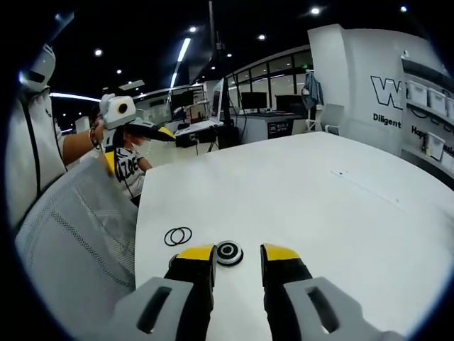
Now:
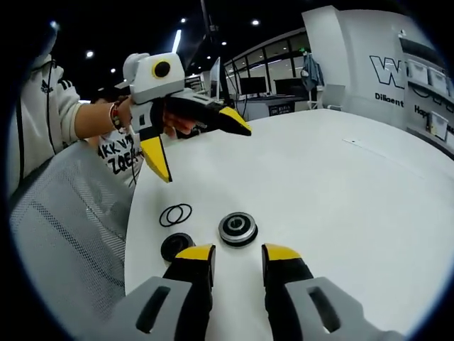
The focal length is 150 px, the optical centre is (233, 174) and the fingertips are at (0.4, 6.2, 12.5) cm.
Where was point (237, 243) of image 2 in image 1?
[229, 264]
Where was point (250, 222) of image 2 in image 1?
[237, 249]
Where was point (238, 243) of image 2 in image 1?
[229, 264]
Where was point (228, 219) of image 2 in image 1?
[221, 245]
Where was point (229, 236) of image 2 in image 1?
[222, 259]
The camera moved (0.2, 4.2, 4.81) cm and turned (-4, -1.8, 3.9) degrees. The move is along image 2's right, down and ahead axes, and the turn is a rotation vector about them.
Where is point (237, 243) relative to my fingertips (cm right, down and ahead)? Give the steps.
Same point in image 1: (229, 264)
Lens distortion: too large to triangulate
Depth ≈ 14.5 cm
Right of the camera ≈ 0.5 cm
Down from the camera ≈ 7.2 cm
Offset = (right, down, depth) − fingertips = (0.5, 7.2, 14.5) − (0.4, 6.2, 12.5) = (0.1, 1.0, 2.0) cm
Is that point where the fingertips would close? no
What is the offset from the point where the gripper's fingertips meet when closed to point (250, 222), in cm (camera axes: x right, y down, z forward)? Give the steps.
Same point in image 1: (237, 249)
Lens distortion: too large to triangulate
Depth ≈ 15.8 cm
Right of the camera = (x − centre x) × depth / focal length = (250 − 233) × 15.8 / 150 = 1.8 cm
Down from the camera = (y − centre y) × depth / focal length = (222 − 174) × 15.8 / 150 = 5.1 cm
Offset = (right, down, depth) − fingertips = (1.8, 5.1, 15.8) − (0.4, 6.2, 12.5) = (1.4, -1.1, 3.3) cm
Is that point where the fingertips would close? no
